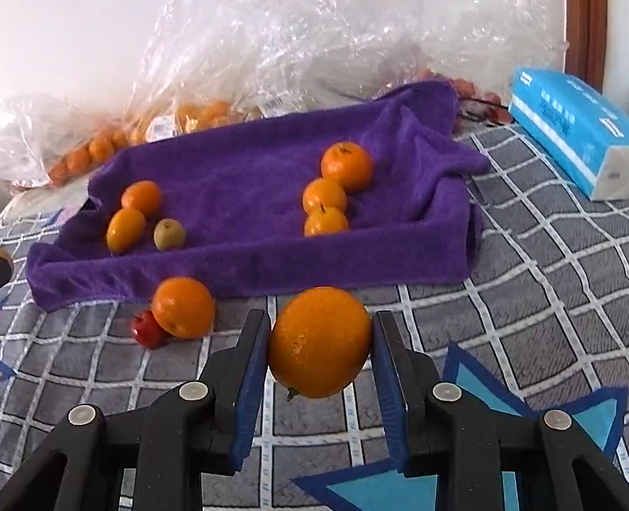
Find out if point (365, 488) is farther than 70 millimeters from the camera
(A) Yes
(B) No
(A) Yes
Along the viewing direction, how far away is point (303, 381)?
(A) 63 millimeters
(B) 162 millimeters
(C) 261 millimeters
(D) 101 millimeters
(D) 101 millimeters
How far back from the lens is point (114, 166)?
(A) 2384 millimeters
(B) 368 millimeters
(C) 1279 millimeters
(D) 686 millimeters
(B) 368 millimeters
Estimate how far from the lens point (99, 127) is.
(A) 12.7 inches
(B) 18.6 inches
(B) 18.6 inches
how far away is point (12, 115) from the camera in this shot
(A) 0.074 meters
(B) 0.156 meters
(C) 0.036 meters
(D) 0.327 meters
(D) 0.327 meters
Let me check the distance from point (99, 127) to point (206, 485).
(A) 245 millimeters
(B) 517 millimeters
(B) 517 millimeters
